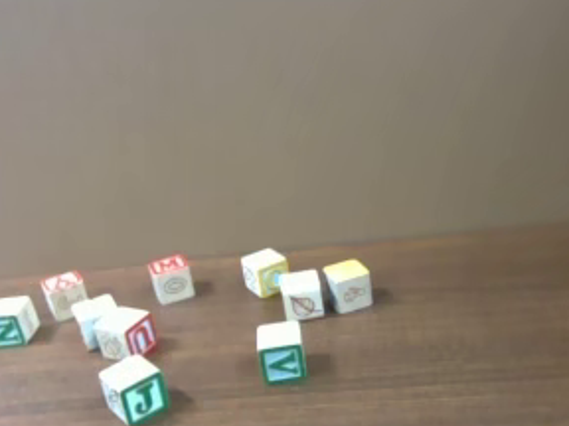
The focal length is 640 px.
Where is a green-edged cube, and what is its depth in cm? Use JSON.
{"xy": [135, 389], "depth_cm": 40.7}
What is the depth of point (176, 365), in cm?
47.4
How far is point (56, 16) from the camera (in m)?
0.55
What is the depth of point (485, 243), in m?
0.61
